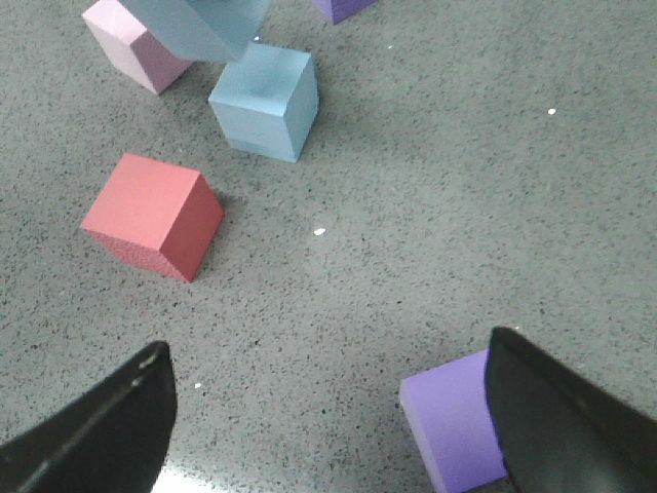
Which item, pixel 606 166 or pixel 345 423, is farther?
pixel 606 166

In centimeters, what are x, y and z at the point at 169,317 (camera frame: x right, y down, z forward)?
(-11.2, 6.0, 36.7)

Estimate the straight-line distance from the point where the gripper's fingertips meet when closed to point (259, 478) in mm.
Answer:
236

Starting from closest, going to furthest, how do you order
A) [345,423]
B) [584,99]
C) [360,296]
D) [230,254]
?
[345,423] → [360,296] → [230,254] → [584,99]

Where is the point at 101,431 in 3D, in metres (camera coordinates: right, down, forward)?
(-0.035, 0.031, 0.080)

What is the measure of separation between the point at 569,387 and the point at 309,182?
13.00 inches

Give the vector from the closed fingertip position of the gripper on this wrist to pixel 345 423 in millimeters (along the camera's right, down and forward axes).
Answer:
(10, 89, 207)

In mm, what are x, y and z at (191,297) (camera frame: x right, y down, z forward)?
(-98, 46, 372)

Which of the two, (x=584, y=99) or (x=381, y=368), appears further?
(x=584, y=99)

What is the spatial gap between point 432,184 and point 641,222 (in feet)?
0.485

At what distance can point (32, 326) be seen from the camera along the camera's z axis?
0.374m

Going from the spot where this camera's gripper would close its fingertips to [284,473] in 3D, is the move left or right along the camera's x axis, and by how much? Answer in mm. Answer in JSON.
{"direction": "left", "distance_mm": 28}

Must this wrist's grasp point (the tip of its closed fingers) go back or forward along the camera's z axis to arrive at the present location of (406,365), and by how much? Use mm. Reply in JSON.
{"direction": "forward", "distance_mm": 220}

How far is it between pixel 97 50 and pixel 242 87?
213mm

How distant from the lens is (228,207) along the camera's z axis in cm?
40.2

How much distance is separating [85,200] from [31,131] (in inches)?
3.92

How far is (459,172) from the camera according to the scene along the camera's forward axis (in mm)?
396

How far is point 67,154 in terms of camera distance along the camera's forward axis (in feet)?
1.447

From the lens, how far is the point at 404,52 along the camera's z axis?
0.455 meters

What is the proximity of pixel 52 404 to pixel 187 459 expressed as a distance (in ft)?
0.343

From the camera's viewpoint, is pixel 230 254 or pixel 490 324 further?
pixel 230 254

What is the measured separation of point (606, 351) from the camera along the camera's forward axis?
0.328m

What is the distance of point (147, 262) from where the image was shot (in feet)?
1.187

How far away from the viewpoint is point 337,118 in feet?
1.411

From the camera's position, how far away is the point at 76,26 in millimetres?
511

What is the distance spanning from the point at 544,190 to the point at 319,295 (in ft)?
0.611

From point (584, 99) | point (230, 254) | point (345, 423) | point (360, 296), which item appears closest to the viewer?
point (345, 423)
